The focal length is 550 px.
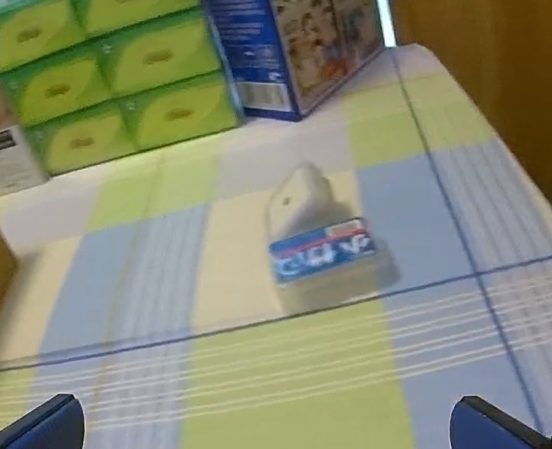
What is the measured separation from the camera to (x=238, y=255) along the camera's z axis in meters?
0.486

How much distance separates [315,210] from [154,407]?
19.0 cm

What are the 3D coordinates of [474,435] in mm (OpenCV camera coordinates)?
(44, 46, 112)

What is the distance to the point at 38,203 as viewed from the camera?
663 millimetres

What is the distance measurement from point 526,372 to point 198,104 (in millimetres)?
473

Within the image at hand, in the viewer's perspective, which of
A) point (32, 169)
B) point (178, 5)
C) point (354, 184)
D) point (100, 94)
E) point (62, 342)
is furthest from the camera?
point (32, 169)

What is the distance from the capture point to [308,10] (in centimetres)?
61.5

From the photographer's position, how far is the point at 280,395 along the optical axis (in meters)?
0.361

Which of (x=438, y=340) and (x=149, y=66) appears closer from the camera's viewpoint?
(x=438, y=340)

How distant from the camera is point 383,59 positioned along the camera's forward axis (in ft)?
2.421

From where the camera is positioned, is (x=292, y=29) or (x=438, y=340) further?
(x=292, y=29)

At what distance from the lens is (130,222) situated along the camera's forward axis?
56.9cm

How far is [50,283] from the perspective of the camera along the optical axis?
1.719 ft

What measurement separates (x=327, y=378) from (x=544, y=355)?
5.71 inches

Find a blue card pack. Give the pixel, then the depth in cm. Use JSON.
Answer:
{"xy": [330, 251], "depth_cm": 41.3}

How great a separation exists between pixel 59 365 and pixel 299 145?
335 millimetres

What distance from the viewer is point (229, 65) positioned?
64.6cm

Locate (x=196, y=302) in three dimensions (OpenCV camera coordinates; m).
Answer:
(-0.064, 0.063, 0.454)
